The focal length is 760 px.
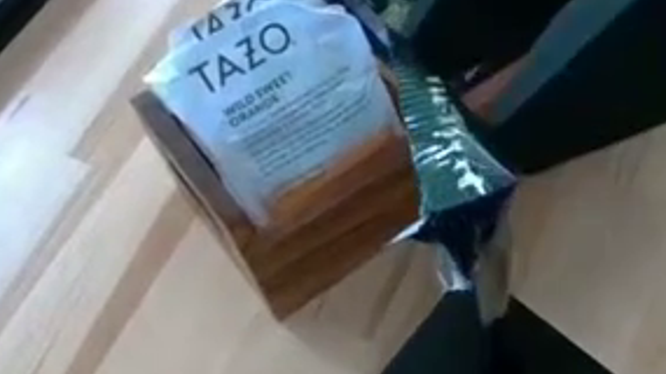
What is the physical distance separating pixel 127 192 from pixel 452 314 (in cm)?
25.8

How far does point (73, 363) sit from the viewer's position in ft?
0.962

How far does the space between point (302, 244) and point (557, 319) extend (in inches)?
3.82

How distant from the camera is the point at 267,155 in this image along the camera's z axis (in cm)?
26.1

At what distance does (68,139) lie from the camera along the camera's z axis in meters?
0.355

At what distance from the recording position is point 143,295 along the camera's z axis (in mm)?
304

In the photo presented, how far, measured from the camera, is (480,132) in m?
0.102

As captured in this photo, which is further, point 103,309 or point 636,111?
point 103,309

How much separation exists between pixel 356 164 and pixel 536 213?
0.263ft

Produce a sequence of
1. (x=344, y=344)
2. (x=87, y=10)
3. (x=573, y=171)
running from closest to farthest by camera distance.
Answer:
(x=344, y=344), (x=573, y=171), (x=87, y=10)

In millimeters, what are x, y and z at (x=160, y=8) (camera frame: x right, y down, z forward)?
(-85, -90, 394)

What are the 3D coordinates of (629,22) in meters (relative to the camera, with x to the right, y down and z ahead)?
(0.037, -0.020, 0.091)

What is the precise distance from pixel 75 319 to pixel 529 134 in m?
0.245

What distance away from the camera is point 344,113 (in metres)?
0.266

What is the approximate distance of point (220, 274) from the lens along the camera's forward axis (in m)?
0.304

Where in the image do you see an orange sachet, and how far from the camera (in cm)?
(265, 104), 25.6 cm

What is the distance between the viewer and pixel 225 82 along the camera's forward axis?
0.253 meters

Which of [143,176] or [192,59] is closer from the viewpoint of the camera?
[192,59]
